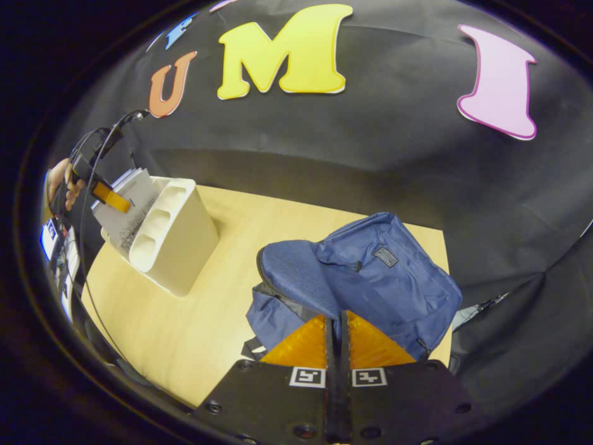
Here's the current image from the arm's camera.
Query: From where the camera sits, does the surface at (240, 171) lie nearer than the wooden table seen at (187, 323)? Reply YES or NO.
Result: NO.
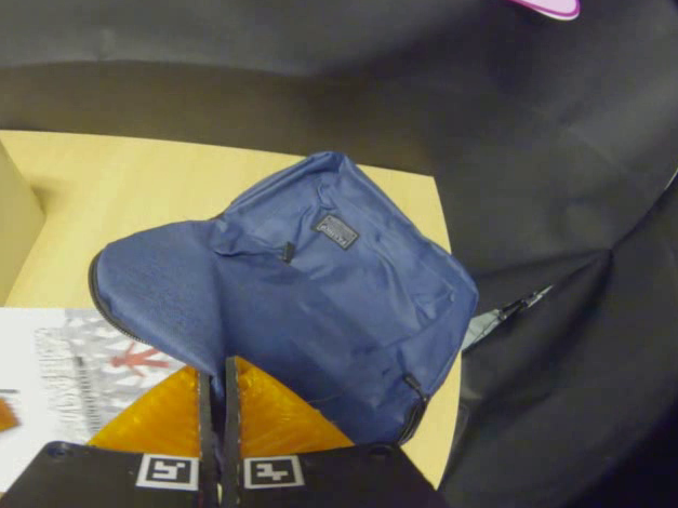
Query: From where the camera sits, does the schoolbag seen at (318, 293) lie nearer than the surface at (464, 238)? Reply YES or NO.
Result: YES.
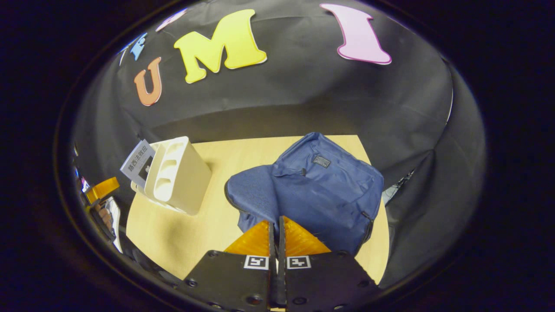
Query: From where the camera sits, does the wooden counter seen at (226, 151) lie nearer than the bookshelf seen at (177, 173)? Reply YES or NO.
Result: NO.
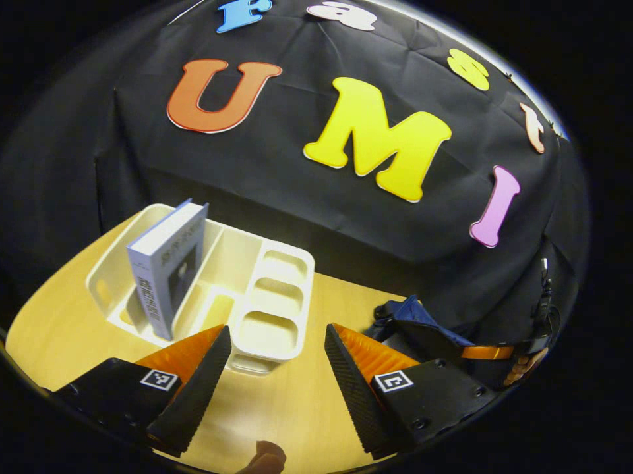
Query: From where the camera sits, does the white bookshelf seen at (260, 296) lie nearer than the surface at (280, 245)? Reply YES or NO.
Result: YES.
